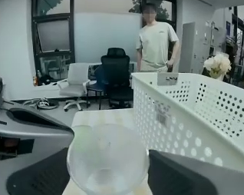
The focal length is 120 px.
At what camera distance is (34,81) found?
2.16m

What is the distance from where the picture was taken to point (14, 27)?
1590 mm

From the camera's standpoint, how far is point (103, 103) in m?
2.43

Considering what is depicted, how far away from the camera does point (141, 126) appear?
292mm

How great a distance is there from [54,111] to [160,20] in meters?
3.27

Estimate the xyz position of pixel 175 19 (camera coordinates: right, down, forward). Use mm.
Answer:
(1449, -2040, 2611)

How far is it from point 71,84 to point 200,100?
91.69 inches

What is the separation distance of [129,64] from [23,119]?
8.991 feet

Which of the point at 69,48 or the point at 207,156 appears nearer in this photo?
the point at 207,156

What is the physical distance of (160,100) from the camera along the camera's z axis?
19.0 cm

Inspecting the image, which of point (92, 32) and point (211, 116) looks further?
point (92, 32)

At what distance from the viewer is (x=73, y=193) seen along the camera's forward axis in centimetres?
19.7

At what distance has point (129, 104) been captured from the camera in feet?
7.84

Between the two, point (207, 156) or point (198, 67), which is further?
point (198, 67)

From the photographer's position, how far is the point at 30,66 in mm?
2007

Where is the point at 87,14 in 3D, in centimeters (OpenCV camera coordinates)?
(-74.4, -187.7, 221.8)

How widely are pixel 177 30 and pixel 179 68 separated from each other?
99.8 centimetres
